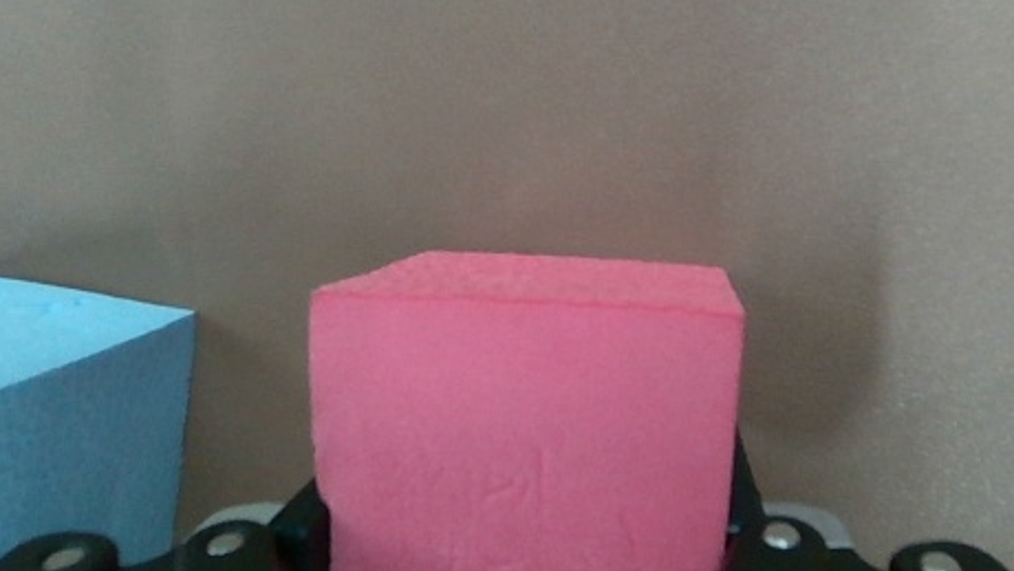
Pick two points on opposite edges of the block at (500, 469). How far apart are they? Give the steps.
Physical size ≈ 5.7 cm
Edges: (316, 469), (730, 469)
Size in the image = 730 − 316 = 414 px
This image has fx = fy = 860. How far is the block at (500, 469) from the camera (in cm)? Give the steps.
Distance from the camera = focal length × physical size ÷ size in the image = 860 × 5.7 ÷ 414 = 11.8 cm
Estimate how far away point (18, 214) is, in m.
0.20
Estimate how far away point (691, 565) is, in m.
0.12
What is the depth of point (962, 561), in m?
0.10
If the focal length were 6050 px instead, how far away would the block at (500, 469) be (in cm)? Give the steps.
Distance from the camera = focal length × physical size ÷ size in the image = 6050 × 5.7 ÷ 414 = 83.3 cm
